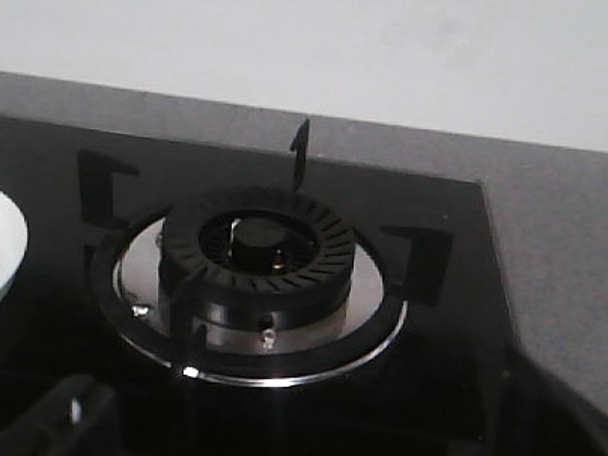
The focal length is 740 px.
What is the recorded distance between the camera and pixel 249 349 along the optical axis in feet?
1.211

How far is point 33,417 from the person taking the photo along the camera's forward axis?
0.313 ft

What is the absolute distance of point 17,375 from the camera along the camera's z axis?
349 millimetres

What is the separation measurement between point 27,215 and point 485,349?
290 mm

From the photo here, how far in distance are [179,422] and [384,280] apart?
15.0cm

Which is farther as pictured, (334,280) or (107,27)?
(107,27)

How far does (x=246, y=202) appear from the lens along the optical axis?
1.477 feet

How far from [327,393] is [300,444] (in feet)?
0.118

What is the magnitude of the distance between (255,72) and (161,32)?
0.088 meters

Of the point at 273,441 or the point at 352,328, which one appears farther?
the point at 352,328

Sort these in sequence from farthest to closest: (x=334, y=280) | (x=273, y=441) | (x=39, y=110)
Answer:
1. (x=39, y=110)
2. (x=334, y=280)
3. (x=273, y=441)

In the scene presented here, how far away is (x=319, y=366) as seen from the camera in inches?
14.43

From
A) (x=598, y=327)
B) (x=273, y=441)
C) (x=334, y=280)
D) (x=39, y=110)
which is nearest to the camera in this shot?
(x=273, y=441)

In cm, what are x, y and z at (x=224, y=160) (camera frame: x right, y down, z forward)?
(-6.1, -5.2, 57.2)

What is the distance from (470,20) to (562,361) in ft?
1.030

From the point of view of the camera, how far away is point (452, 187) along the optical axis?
572mm

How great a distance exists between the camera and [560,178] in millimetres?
613

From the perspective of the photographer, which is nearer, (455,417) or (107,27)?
(455,417)

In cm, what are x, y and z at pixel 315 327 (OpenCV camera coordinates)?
(0.6, 5.2, 39.1)

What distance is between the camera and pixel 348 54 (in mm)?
639

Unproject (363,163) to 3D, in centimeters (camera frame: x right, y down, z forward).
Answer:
(4.8, -5.2, 59.4)

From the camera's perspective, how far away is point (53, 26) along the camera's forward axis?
2.138ft

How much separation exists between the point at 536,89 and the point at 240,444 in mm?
441
